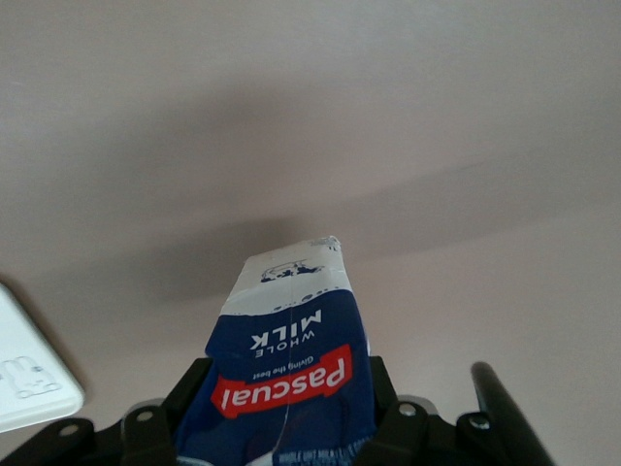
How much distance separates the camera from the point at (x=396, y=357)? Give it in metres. 0.484 meters
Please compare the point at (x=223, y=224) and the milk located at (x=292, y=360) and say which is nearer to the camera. the milk located at (x=292, y=360)
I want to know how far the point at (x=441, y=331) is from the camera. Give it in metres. 0.469 meters
